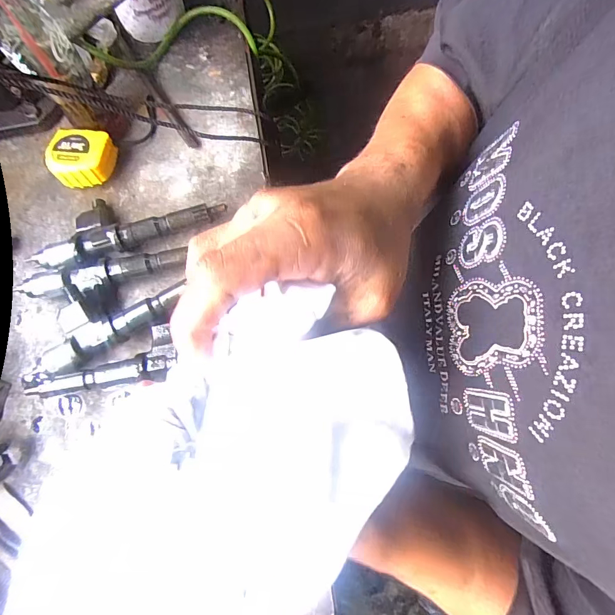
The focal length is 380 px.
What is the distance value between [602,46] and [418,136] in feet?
0.28

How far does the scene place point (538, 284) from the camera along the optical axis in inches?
6.40

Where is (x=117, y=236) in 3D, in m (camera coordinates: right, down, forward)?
(-0.199, -0.075, 0.395)

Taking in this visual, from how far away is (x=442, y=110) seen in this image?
0.25 metres

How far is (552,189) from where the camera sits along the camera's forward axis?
0.523 feet

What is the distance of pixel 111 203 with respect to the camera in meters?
0.43

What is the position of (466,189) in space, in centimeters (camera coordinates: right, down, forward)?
(9.4, -6.9, 22.2)

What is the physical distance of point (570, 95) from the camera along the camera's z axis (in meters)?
0.17

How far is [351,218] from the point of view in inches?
6.07

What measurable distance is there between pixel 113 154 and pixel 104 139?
0.053 feet

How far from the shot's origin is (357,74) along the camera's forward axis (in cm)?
129.8

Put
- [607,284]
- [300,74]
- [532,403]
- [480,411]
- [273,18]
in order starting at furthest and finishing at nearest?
1. [300,74]
2. [273,18]
3. [480,411]
4. [532,403]
5. [607,284]

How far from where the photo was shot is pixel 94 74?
0.45m

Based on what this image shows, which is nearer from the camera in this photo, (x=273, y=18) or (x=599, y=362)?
(x=599, y=362)

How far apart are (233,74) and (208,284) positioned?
0.44m

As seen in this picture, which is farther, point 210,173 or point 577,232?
point 210,173

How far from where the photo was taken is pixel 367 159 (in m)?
0.21

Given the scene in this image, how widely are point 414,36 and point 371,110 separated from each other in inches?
10.03

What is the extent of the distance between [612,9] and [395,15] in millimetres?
1272

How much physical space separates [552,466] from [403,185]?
0.466ft

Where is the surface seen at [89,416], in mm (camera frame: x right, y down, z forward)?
(-218, 110, 378)

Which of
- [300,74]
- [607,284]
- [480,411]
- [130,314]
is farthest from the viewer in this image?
[300,74]
